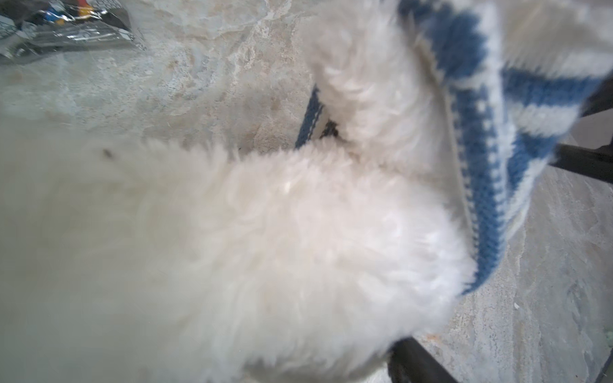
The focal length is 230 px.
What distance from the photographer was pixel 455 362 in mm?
201

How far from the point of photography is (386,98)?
0.209 ft

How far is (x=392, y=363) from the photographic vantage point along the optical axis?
0.267 feet

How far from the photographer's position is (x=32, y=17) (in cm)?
15.7

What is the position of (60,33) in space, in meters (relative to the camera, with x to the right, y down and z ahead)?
(-0.180, -0.109, 0.167)

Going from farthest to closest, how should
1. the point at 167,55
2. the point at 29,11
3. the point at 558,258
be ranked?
the point at 558,258 > the point at 167,55 > the point at 29,11

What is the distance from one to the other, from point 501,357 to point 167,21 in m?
0.452

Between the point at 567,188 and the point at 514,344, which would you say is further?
the point at 567,188

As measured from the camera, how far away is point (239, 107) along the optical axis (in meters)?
0.223

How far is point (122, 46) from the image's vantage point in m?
0.205

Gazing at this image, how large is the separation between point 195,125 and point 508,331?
0.362 meters

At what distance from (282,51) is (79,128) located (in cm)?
20.6

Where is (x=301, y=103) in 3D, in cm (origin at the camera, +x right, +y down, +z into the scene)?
(-0.6, -8.8, 25.2)

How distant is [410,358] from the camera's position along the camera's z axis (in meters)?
0.070

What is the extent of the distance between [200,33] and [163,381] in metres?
0.281

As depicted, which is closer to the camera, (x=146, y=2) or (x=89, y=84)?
(x=89, y=84)

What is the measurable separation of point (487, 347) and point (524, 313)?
0.074 meters

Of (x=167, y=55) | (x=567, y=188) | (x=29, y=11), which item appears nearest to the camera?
(x=29, y=11)

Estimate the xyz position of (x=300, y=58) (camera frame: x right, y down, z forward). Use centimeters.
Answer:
(-0.8, -14.7, 27.9)

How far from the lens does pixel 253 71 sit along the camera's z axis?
9.71 inches

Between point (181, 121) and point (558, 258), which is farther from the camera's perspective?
point (558, 258)

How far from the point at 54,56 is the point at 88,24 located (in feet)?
0.138

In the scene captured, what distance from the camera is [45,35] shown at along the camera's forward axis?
162 millimetres
